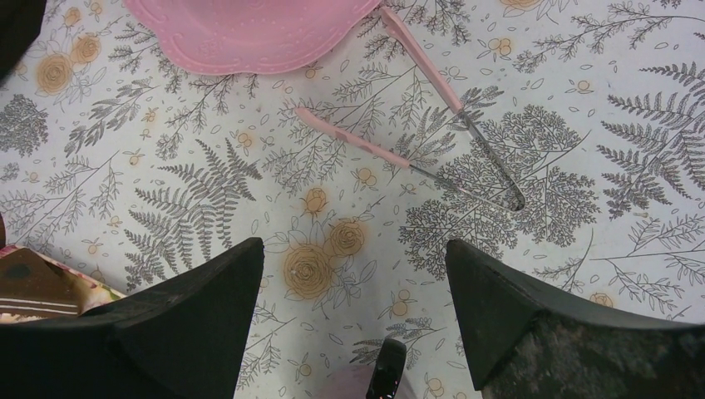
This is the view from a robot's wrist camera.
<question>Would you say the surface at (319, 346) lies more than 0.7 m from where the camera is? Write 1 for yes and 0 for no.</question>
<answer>0</answer>
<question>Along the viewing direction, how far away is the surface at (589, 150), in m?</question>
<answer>about 0.260 m</answer>
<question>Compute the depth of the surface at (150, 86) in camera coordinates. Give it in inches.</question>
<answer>about 12.8 in</answer>
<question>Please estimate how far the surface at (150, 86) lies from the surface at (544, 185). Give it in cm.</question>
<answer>about 34.4 cm</answer>
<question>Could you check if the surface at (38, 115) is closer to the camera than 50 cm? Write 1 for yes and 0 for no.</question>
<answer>1</answer>
